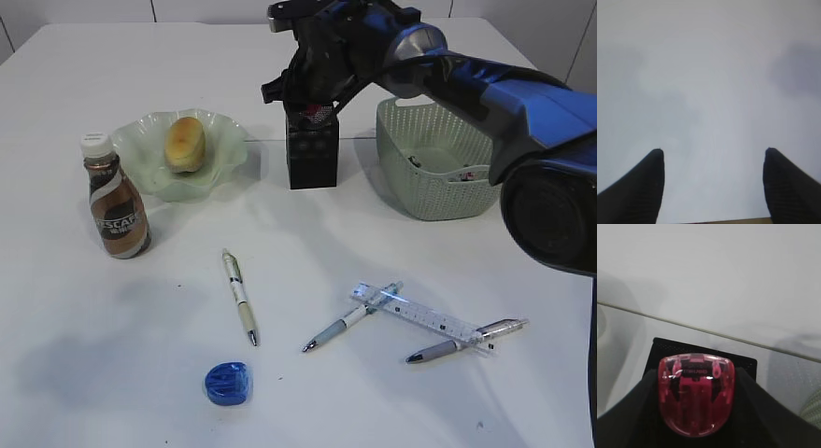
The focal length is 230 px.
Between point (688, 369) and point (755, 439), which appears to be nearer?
point (755, 439)

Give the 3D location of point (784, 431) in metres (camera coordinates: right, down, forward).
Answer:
(0.022, 0.027, 0.069)

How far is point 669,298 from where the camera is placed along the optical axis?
0.297 m

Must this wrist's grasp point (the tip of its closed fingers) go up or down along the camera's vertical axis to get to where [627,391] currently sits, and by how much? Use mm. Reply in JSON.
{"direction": "down", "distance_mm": 37}

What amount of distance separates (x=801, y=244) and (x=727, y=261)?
133 mm

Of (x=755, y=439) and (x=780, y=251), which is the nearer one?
(x=755, y=439)

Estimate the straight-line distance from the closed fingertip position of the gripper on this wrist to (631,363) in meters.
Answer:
0.153

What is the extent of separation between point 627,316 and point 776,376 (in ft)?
0.629

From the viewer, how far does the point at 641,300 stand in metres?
0.289

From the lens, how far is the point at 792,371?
278mm

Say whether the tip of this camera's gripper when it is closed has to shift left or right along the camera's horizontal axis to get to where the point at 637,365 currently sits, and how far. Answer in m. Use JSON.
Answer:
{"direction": "left", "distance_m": 0.072}

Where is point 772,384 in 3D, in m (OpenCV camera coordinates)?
(0.072, 0.054, 0.267)

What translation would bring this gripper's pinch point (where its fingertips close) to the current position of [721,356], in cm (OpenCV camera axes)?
(1.6, -0.7, 3.6)

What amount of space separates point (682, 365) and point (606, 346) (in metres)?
0.185

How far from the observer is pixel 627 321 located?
274 millimetres

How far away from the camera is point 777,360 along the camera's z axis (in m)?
0.281

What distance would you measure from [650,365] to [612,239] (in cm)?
26.1

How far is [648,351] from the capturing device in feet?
0.858

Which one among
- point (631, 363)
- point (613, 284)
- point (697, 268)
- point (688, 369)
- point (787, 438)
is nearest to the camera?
point (787, 438)

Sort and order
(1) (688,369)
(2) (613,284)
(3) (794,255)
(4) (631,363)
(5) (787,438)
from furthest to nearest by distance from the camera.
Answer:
(3) (794,255), (2) (613,284), (4) (631,363), (1) (688,369), (5) (787,438)

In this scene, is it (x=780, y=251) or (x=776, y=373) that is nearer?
(x=776, y=373)

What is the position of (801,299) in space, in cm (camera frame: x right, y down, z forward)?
(12.8, -5.1, 32.7)

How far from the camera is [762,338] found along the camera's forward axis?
292 mm

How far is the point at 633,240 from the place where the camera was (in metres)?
0.330

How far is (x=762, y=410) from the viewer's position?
0.081m

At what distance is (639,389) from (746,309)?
235 mm

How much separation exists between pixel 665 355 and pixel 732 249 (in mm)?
253
